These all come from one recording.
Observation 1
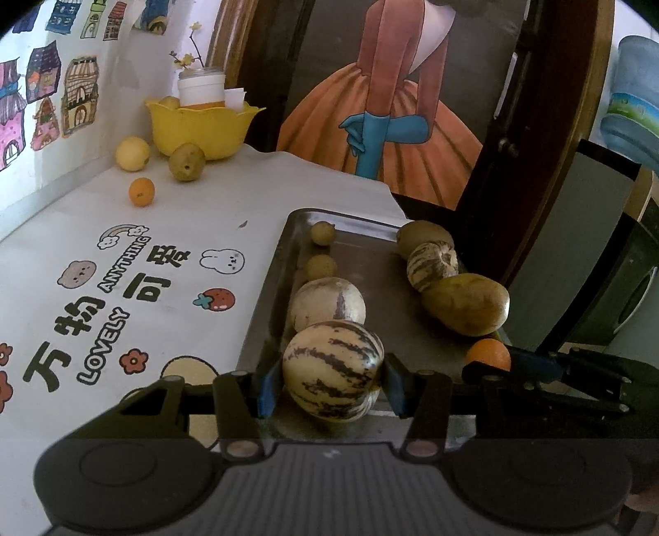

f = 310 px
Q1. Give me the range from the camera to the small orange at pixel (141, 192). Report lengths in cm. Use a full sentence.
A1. Seen from the camera, the small orange at pixel (141, 192) lies at a depth of 28.2 centimeters.

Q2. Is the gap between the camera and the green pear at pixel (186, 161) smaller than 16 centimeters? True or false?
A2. False.

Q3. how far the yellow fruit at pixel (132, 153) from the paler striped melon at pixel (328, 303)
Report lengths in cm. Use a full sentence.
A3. Between the yellow fruit at pixel (132, 153) and the paler striped melon at pixel (328, 303), the distance is 39.4 centimeters.

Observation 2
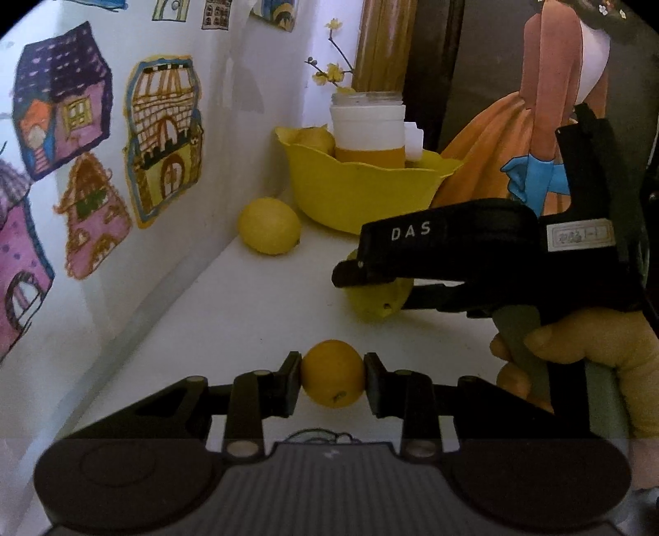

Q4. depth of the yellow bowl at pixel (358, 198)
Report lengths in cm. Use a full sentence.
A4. Relative to the camera, the yellow bowl at pixel (358, 198) sits at a depth of 29.1 centimeters.

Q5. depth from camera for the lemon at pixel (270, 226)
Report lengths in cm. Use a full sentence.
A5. The z-distance from the camera to the lemon at pixel (270, 226) is 27.1 centimeters.

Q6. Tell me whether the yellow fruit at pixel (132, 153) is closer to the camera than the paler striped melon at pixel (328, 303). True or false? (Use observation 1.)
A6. False.

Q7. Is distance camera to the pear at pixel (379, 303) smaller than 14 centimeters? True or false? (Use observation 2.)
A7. False.

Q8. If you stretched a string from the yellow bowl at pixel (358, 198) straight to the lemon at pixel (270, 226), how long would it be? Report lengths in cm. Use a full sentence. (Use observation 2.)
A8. The distance of the yellow bowl at pixel (358, 198) from the lemon at pixel (270, 226) is about 9.0 centimeters.

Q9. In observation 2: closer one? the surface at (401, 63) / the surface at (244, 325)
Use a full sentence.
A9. For the surface at (401, 63) versus the surface at (244, 325), closer to the camera is the surface at (244, 325).

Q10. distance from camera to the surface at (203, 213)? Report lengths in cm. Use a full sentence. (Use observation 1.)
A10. Along the camera's viewing axis, the surface at (203, 213) is 31.6 centimeters out.

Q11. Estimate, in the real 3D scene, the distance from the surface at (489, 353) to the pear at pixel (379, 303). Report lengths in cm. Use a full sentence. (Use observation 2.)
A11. The distance separating the surface at (489, 353) and the pear at pixel (379, 303) is roughly 11.2 centimeters.

